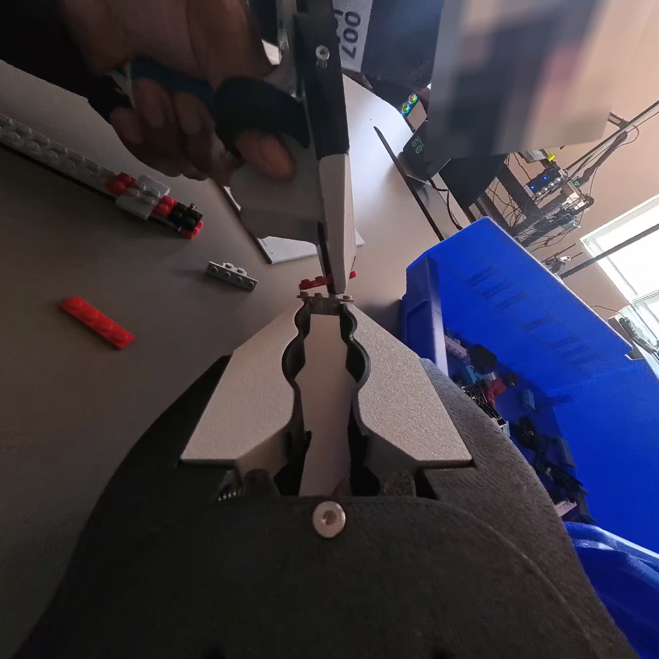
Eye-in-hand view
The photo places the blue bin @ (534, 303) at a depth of 10.7 inches.
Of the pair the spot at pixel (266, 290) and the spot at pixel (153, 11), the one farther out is the spot at pixel (266, 290).
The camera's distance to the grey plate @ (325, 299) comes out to 5.9 inches.
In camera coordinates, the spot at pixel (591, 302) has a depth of 115.3 inches.
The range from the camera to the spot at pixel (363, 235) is 12.2 inches.
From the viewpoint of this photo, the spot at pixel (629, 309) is 97.5 inches away.
